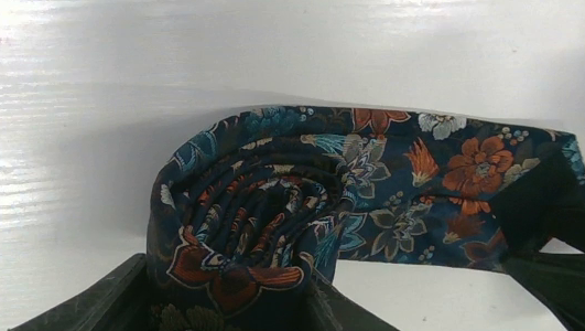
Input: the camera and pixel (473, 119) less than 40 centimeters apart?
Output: Yes.
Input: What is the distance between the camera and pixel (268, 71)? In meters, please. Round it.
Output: Pixel (268, 71) sits about 0.19 meters away.
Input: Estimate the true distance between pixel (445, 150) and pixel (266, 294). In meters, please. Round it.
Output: Around 0.14 meters.
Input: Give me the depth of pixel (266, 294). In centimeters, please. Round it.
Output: I'd estimate 11 centimeters.
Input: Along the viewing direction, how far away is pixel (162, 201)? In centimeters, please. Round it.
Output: Roughly 12 centimeters.
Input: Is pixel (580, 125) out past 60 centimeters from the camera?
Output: No.
